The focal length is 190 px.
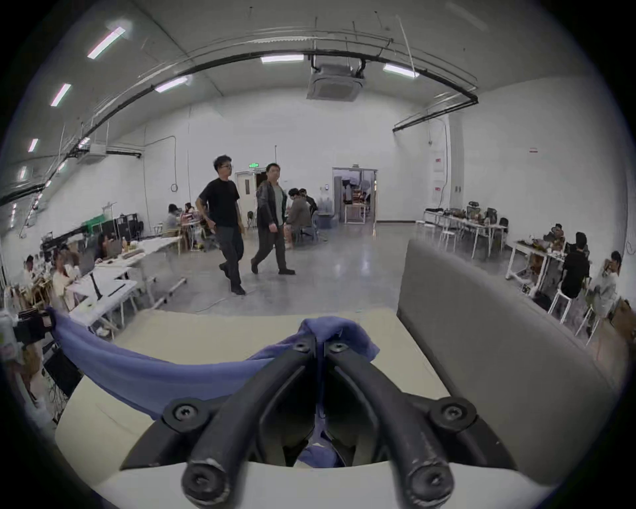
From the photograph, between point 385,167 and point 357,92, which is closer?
point 357,92

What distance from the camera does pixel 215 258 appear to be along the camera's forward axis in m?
3.658

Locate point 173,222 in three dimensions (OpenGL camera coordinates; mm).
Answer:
(-3519, 783, -3674)

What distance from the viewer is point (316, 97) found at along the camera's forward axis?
117.21 inches

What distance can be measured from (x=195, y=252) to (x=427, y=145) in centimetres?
908.2

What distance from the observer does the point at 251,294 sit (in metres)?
2.354

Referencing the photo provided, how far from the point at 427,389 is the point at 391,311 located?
2.016 feet

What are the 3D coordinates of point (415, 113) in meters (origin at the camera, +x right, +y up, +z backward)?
(4.037, 5.813, -5.629)

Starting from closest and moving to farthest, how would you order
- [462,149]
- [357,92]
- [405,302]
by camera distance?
[405,302], [357,92], [462,149]

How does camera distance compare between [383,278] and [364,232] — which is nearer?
[383,278]

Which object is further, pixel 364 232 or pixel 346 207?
pixel 346 207

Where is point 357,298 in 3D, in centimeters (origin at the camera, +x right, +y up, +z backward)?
(49.2, -55.0, -228.0)

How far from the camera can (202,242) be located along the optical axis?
4141 millimetres

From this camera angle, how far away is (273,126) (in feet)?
18.194

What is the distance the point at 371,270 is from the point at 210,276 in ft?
8.929

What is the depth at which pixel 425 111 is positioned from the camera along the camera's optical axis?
5.403 meters

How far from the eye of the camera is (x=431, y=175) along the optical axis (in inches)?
253.50

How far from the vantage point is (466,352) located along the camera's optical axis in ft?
1.669

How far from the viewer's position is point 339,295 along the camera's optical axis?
7.766 feet

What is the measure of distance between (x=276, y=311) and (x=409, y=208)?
702.3 centimetres

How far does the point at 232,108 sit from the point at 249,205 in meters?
3.877

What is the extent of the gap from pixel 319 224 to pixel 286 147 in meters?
3.033

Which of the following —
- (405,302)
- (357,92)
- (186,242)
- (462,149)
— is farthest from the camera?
(462,149)
